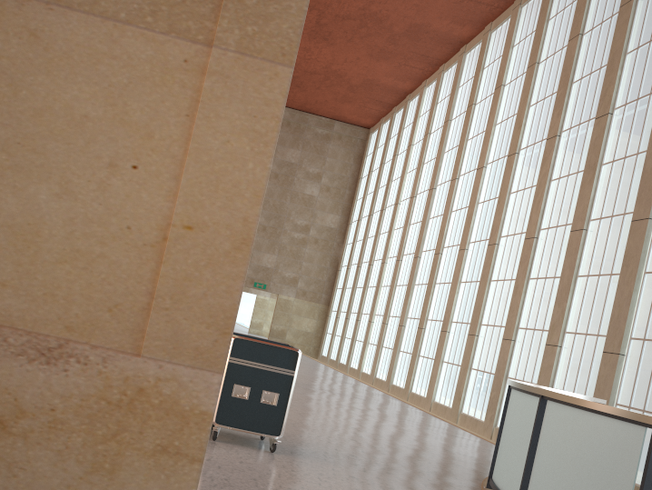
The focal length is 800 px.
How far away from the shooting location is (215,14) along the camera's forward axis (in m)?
5.35

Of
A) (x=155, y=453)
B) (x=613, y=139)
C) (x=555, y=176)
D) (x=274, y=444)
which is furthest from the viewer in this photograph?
(x=555, y=176)

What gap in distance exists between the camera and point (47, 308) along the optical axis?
503 cm

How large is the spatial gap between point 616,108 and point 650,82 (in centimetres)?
159

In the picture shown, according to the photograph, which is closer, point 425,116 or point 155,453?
point 155,453

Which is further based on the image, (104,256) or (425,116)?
(425,116)

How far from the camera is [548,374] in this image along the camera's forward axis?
23716 millimetres

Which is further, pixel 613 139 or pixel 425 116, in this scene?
pixel 425 116

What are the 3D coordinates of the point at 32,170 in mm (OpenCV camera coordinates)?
(-1868, -474, 5072)

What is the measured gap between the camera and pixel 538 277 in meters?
26.3

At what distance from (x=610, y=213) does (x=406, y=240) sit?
68.4 feet

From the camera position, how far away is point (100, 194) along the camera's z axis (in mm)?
5141

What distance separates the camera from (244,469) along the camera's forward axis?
31.6ft

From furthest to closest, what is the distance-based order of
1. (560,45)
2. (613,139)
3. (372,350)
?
(372,350), (560,45), (613,139)

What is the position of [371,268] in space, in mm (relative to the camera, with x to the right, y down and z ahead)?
(2816, 1474, 49774)

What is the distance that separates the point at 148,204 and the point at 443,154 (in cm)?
3645

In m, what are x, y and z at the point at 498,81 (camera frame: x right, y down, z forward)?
(7.26, -6.88, 34.97)

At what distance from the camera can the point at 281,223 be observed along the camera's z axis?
196 feet

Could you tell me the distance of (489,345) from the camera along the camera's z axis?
28.8 metres

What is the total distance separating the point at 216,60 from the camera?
5.30m

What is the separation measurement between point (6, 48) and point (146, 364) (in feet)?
7.17

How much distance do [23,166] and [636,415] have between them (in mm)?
6512

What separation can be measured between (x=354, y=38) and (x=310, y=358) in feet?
61.0
